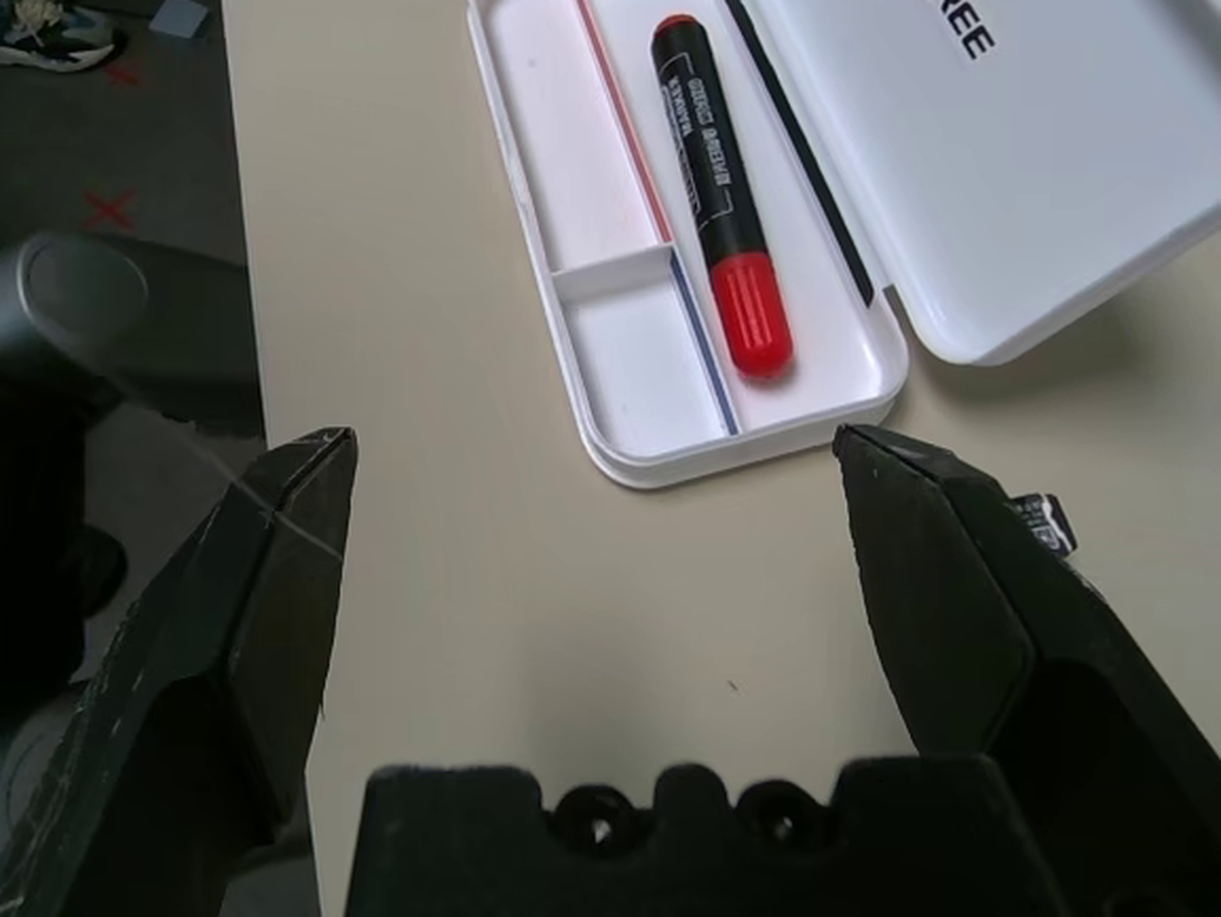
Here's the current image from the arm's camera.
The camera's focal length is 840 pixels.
- measured distance the marker at [736, 250] to the case at [974, 91]: 2.6 in
- the marker grasp width: 0.6 in
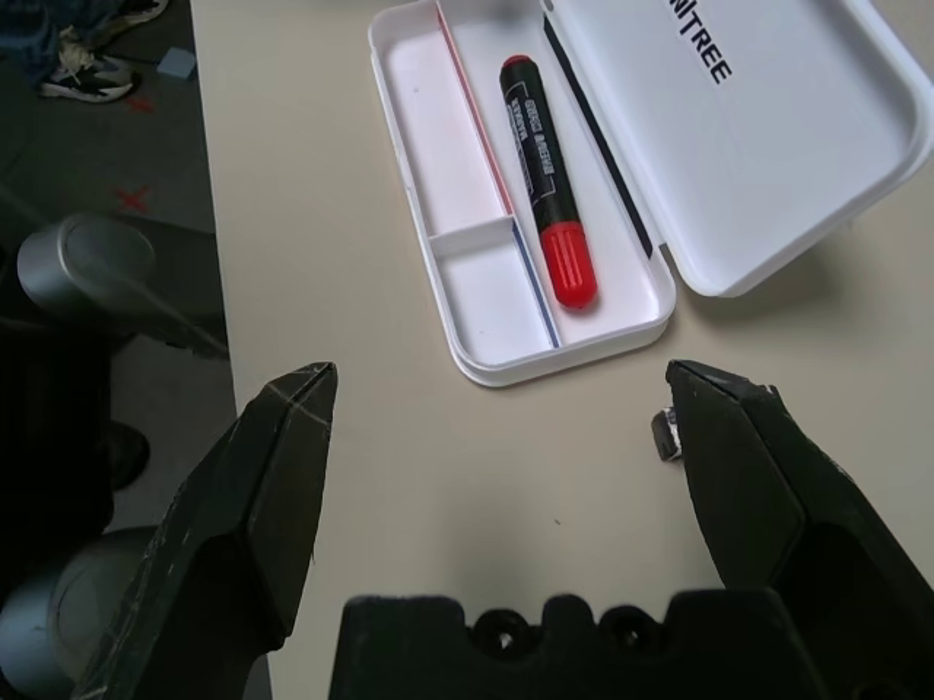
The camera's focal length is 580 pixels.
- measured distance the marker at [562, 236] to the case at [727, 127]: 2.6 in
